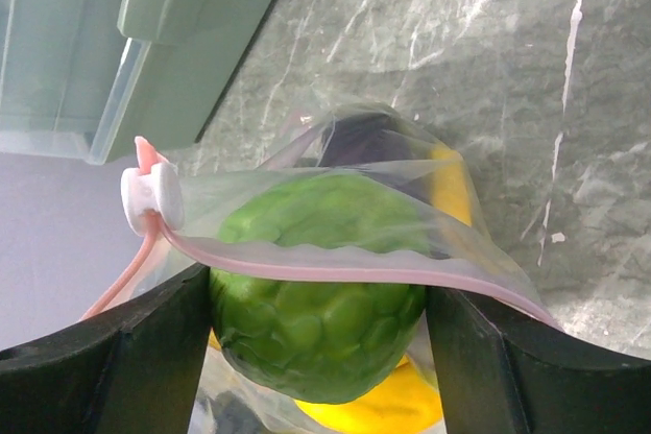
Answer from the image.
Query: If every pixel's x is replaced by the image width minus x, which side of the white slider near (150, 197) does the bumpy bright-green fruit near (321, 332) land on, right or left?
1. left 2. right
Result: 1. left
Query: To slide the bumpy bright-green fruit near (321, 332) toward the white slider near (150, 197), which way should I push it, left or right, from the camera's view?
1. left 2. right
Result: 1. left
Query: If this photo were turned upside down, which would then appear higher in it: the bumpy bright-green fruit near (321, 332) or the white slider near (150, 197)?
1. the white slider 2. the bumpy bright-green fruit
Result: 2. the bumpy bright-green fruit
